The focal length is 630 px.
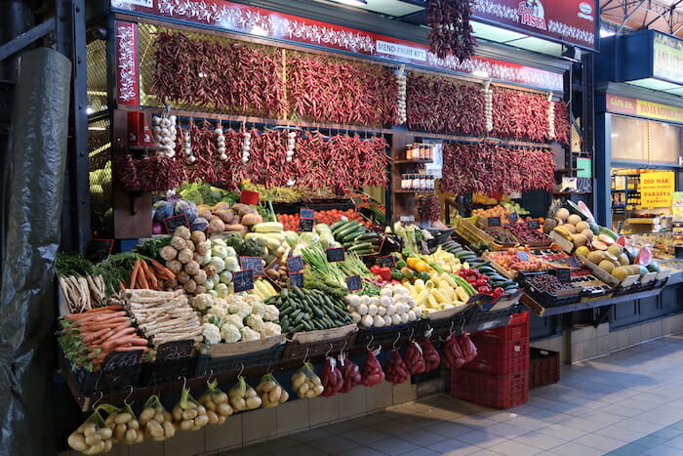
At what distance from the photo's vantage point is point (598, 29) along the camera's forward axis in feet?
31.0

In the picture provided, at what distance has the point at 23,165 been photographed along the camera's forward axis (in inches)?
164

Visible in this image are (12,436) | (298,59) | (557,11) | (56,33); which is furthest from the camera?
(557,11)

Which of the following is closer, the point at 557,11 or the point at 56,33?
the point at 56,33

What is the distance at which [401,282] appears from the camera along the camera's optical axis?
636cm

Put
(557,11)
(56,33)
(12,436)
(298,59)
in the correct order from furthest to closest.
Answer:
(557,11)
(298,59)
(56,33)
(12,436)

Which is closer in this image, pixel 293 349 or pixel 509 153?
pixel 293 349

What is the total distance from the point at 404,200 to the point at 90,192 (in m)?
3.72

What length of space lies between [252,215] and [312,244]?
0.67m

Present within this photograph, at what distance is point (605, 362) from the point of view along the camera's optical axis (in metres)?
8.98

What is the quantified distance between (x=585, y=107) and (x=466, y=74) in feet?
10.0

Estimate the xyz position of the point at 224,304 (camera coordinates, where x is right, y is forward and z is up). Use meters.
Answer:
(-0.85, 4.62, -0.55)

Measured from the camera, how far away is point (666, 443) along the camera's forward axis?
5.75m

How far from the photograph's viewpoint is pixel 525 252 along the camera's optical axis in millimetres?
7930

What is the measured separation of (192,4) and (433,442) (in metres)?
4.65

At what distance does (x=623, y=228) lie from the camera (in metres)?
12.4

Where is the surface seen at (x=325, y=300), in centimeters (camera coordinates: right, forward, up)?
(-13, 515, -59)

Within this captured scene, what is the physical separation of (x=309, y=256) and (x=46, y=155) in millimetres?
2432

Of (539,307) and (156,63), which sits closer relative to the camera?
(156,63)

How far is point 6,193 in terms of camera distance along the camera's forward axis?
4.38 metres

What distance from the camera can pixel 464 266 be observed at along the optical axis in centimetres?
689

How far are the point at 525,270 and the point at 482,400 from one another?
152cm

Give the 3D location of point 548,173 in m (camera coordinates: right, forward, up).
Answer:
(3.10, 9.49, 0.82)
